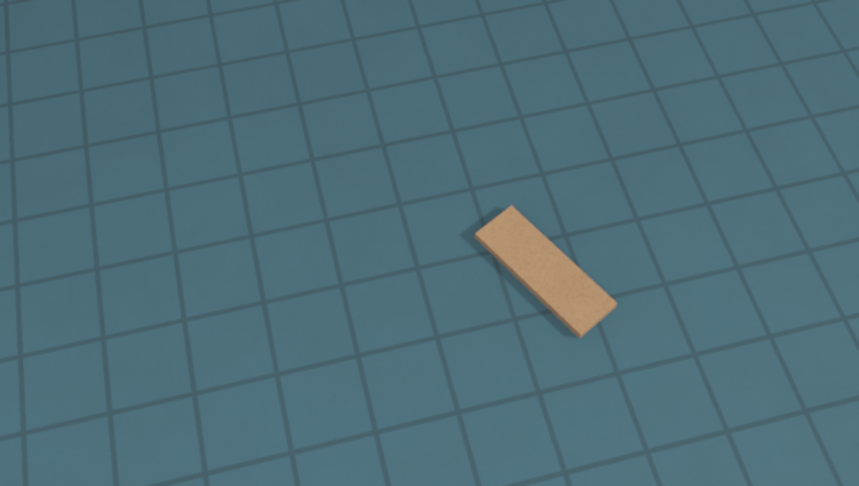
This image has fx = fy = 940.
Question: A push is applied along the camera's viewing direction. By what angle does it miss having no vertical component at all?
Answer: 60 deg

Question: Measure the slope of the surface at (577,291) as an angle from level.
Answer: 0 deg

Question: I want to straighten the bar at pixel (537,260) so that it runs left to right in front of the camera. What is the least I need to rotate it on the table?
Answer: 49 deg

